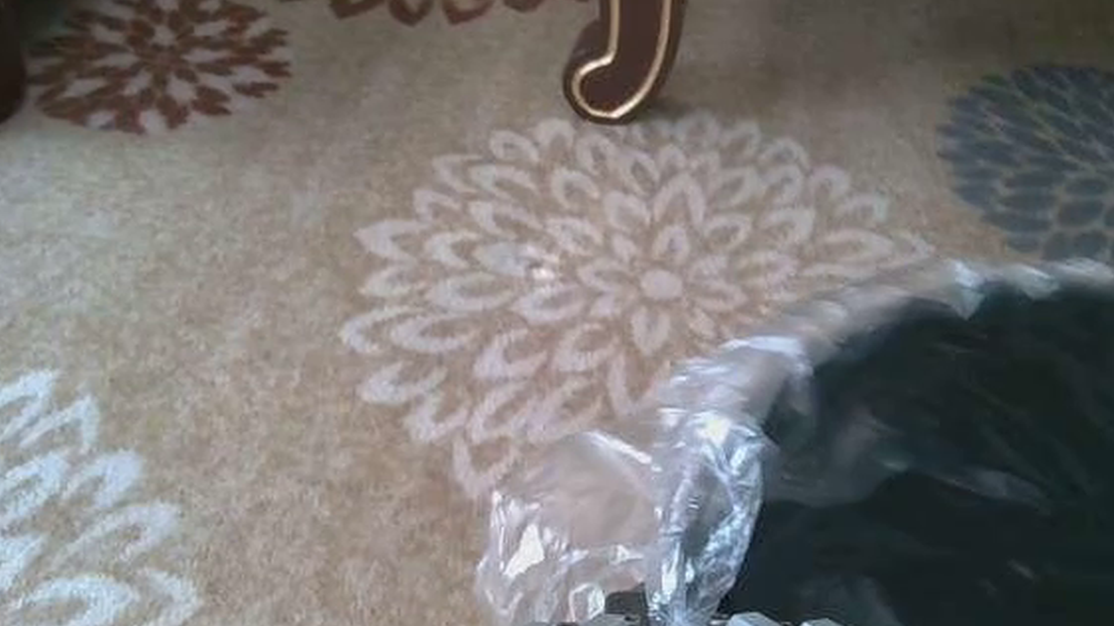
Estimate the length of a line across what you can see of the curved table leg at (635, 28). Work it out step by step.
Real size ~ 6.6 cm
Endpoints: (600, 19), (678, 41)
Size in pixels = sqrt((678 - 600)**2 + (41 - 19)**2) = 81 px
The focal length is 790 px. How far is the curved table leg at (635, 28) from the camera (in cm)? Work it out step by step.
Distance = focal length * real size / size in pixels = 790 * 6.6 / 81 = 64.4 cm
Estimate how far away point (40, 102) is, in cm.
65.3
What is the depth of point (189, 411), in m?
0.496
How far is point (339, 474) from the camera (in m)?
0.479
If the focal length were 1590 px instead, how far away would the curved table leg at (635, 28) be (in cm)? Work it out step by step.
Distance = focal length * real size / size in pixels = 1590 * 6.6 / 81 = 129.6 cm
